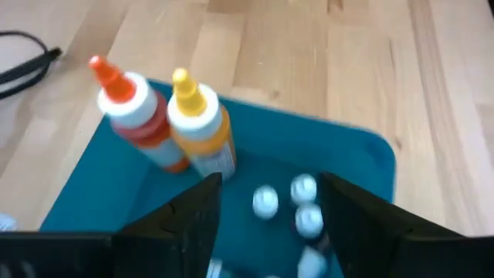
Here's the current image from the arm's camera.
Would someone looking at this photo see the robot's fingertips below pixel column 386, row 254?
No.

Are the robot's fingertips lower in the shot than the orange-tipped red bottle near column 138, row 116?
Yes.

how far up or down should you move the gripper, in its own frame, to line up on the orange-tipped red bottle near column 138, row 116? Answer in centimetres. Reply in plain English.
The gripper's vertical error to the orange-tipped red bottle near column 138, row 116, expressed in its own frame, is 2.2 cm up.

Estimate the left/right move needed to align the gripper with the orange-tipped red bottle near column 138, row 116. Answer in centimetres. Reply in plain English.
The left/right gap between the gripper fingers and the orange-tipped red bottle near column 138, row 116 measures 7.0 cm to the left.

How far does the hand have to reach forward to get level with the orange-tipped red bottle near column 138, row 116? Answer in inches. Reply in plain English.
Counting only the direction the gripper points, the orange-tipped red bottle near column 138, row 116 is ahead of the jaw tips by 1.4 in.

